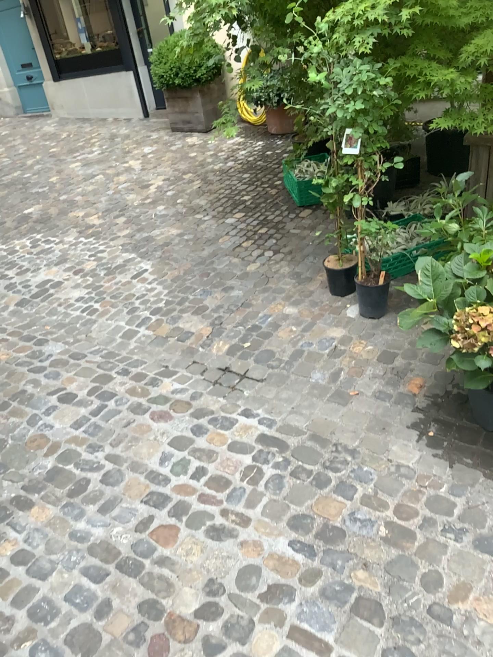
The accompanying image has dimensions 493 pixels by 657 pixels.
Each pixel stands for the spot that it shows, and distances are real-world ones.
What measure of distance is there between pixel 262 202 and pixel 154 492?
3.14m

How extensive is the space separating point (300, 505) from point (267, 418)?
1.69 ft

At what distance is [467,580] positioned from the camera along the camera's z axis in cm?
163

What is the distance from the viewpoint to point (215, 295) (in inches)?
134

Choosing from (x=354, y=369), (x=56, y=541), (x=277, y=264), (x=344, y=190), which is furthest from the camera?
(x=277, y=264)

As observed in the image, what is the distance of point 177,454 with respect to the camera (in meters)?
2.24

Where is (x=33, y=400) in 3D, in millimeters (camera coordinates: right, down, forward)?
(-1043, 389, 2707)

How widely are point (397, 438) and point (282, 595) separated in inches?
31.9

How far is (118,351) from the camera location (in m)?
3.00

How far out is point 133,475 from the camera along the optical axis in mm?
2168

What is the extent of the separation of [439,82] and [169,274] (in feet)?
6.70

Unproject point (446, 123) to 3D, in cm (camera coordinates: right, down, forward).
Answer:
(95, -93, 258)

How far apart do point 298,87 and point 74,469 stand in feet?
8.61

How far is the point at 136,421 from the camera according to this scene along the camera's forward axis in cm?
246

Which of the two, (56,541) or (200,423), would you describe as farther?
(200,423)

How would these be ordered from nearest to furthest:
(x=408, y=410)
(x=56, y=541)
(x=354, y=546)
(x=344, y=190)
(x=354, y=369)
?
1. (x=354, y=546)
2. (x=56, y=541)
3. (x=408, y=410)
4. (x=354, y=369)
5. (x=344, y=190)

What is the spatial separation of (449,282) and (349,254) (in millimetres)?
1076

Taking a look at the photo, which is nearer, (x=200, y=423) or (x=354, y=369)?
(x=200, y=423)

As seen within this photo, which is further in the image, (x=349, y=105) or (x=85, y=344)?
(x=85, y=344)

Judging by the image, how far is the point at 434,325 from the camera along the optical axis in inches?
78.0

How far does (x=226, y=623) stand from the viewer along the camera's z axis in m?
1.59

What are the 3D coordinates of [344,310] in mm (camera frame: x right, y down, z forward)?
(548, -60, 3051)

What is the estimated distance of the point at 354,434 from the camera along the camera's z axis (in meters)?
2.24
